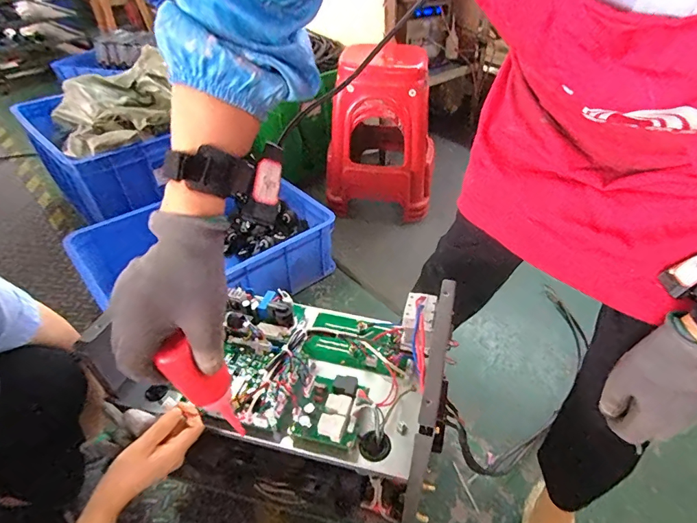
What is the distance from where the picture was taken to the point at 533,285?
115.0cm

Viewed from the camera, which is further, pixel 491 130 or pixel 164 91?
pixel 164 91

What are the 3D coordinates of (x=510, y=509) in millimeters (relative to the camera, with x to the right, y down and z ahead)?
(307, 470, 755)

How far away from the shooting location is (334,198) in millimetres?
1484

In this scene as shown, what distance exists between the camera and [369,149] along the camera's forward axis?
1739mm

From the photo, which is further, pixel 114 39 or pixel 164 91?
pixel 114 39

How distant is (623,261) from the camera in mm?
424

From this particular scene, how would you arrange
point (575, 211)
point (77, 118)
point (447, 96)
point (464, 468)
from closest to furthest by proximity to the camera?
point (575, 211), point (464, 468), point (77, 118), point (447, 96)

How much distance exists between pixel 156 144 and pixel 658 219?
123.4cm

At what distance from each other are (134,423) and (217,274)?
0.314 m

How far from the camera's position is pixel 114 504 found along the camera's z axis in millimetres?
487

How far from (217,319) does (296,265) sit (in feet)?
2.679

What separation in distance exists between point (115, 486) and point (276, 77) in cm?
47.9

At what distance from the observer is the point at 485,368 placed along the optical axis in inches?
39.57

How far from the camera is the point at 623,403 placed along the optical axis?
16.02 inches

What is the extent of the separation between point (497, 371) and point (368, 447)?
564mm

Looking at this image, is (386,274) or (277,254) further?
(386,274)

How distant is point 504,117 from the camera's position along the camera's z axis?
1.740 ft

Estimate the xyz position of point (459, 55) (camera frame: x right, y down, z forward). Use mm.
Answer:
(516, -951, 1862)

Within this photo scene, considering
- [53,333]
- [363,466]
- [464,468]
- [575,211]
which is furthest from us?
[464,468]

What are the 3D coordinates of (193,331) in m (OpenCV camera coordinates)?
(-0.121, 0.055, 0.336)

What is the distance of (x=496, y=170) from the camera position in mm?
553

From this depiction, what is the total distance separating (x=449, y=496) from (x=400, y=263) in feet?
3.172
